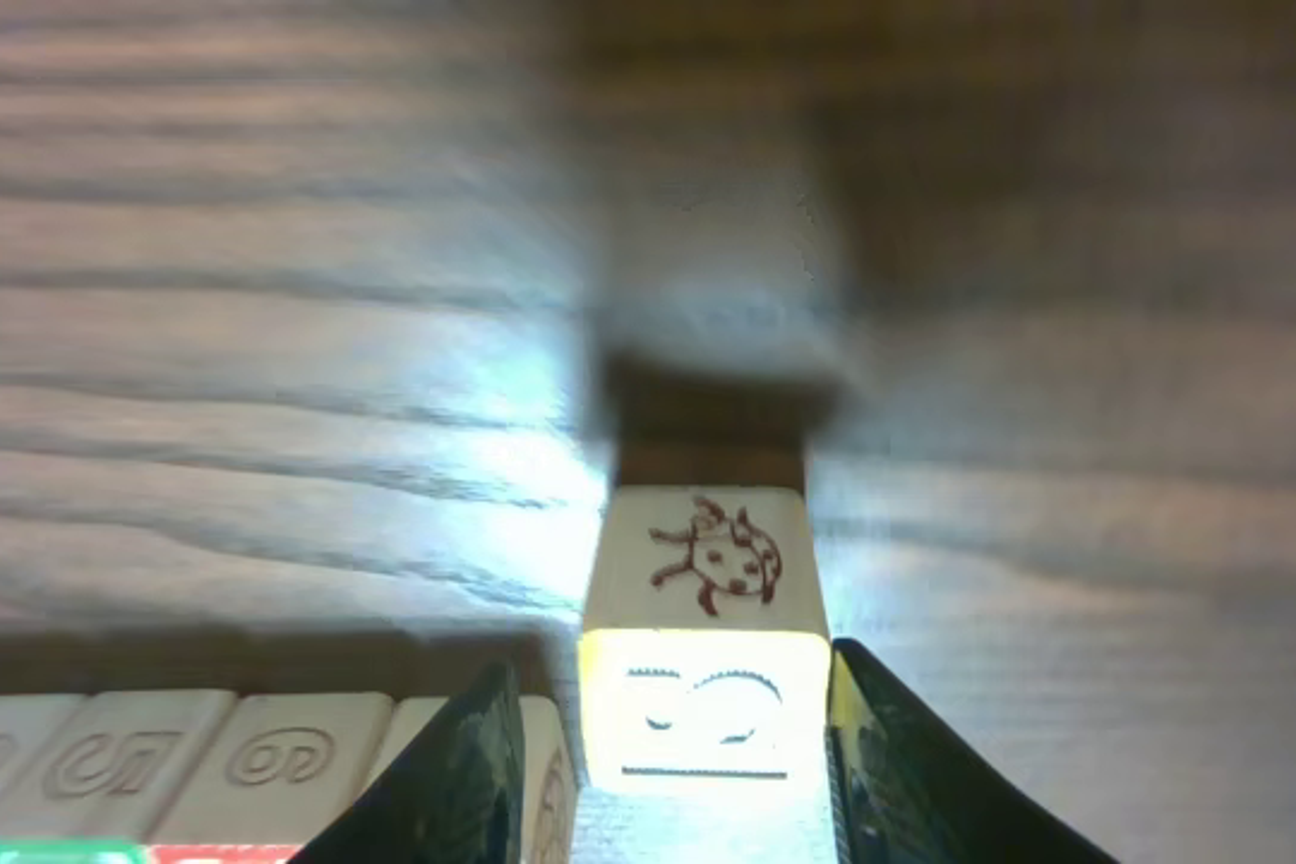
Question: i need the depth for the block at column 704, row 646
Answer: 9.3 centimetres or so.

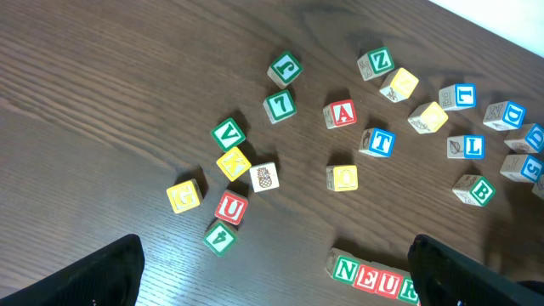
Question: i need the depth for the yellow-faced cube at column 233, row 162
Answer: 32.0 centimetres or so.

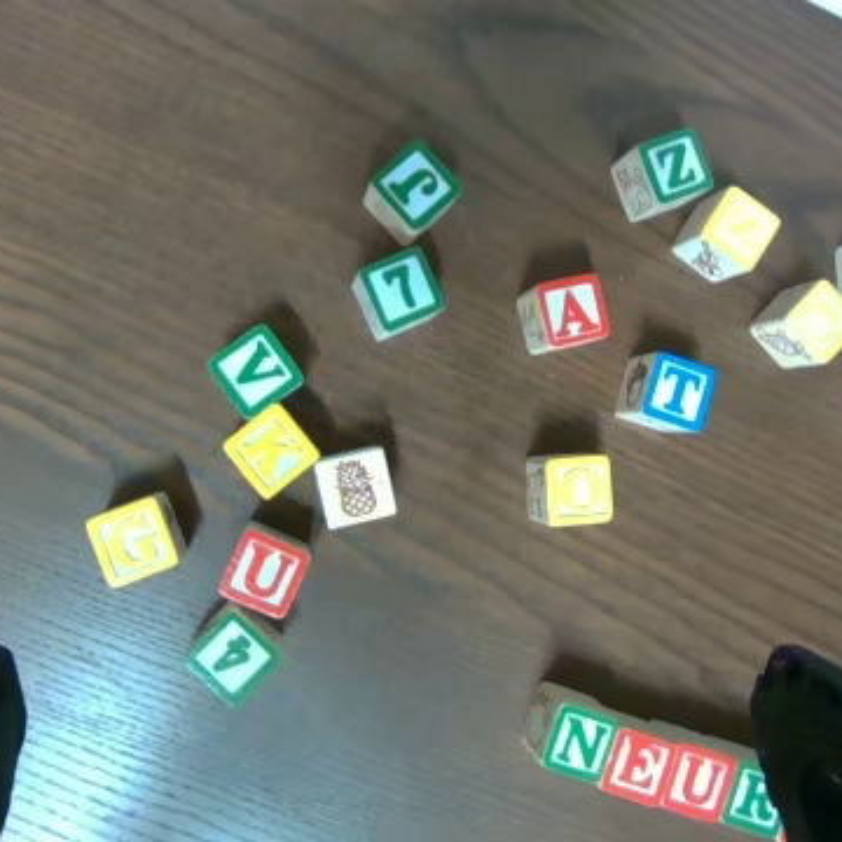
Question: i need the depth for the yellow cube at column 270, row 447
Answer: 32.0 centimetres or so.

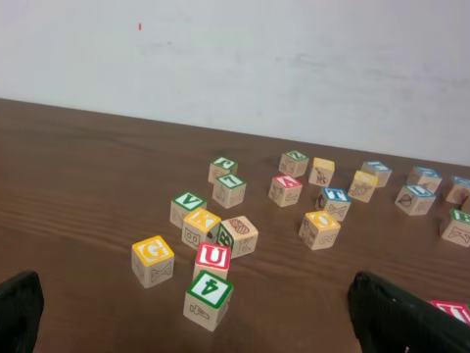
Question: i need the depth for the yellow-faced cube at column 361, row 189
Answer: 44.3 centimetres or so.

